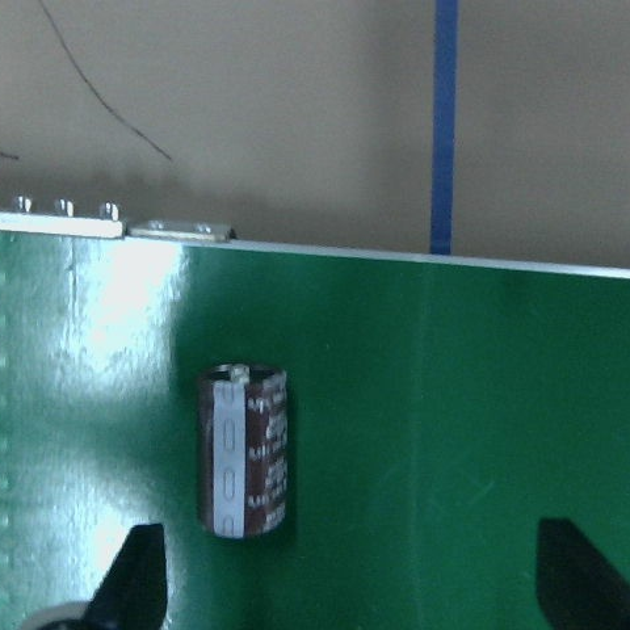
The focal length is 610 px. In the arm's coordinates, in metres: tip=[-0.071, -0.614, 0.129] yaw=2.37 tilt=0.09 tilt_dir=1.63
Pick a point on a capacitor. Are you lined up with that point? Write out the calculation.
Capacitor: at (240, 453)
Going straight down, the gripper lands at: (321, 448)
Error right in the image ~ -0.028 m
Error up in the image ~ 0.005 m
Image right, in the arm's axes = (cos(yaw), sin(yaw)) = (cos(2.37), sin(2.37)) = (-0.717, 0.697)
Image up, in the arm's axes = (-sin(yaw), cos(yaw)) = (-0.697, -0.717)
Move = error right * image right + error up * image up = -0.028 * (-0.717, 0.697) + 0.005 * (-0.697, -0.717) = (0.017, -0.023) m
Target = tip + move = (-0.071, -0.614) + (0.017, -0.023) = (-0.054, -0.637) m
Length of the move = sqrt(0.017**2 + (-0.023)**2) = 0.029 m
Lined up (within 0.02 m)? 0.029 >= 0.02, so no
